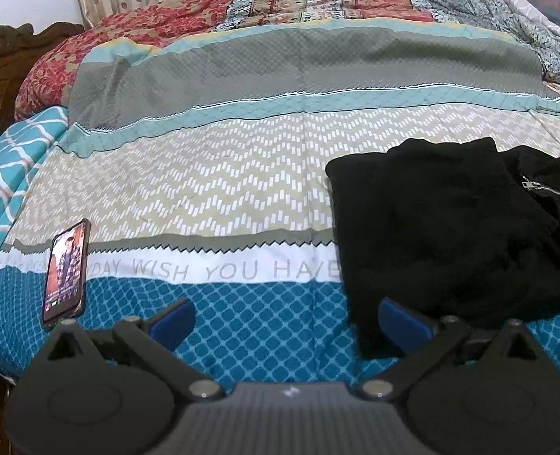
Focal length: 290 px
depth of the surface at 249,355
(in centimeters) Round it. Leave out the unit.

21

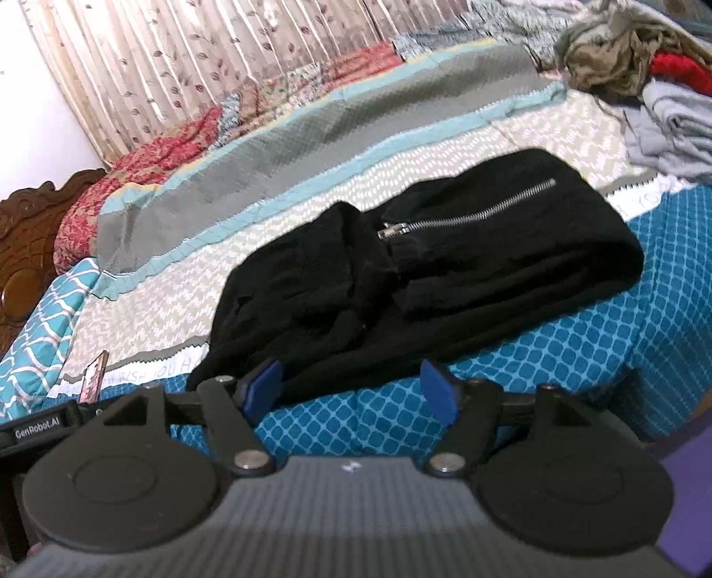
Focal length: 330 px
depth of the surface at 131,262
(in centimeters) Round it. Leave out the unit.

83

